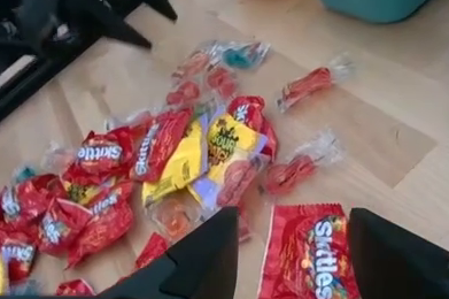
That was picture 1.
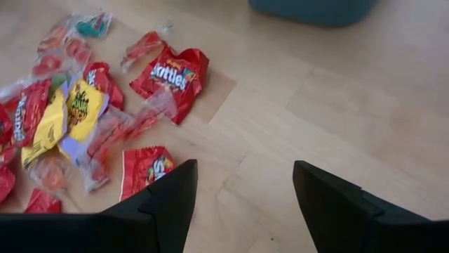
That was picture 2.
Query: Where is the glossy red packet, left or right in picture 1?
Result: left
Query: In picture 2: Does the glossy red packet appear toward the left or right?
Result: left
